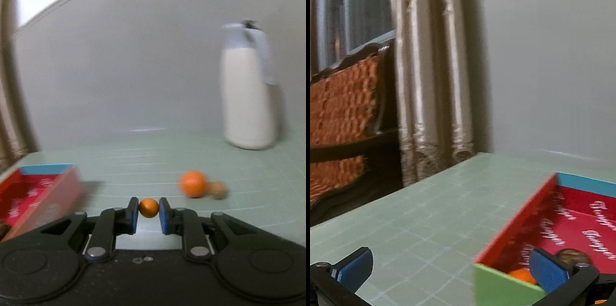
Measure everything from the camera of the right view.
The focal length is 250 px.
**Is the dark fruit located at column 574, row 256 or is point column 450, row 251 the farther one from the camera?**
point column 450, row 251

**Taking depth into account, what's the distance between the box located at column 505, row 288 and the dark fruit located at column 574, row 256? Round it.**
about 10cm

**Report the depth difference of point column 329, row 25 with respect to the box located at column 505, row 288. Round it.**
about 146cm

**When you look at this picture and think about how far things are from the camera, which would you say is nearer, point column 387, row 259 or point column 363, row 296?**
point column 363, row 296

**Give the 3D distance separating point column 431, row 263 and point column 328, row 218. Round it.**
about 56cm

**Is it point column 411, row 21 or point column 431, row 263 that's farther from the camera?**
point column 411, row 21

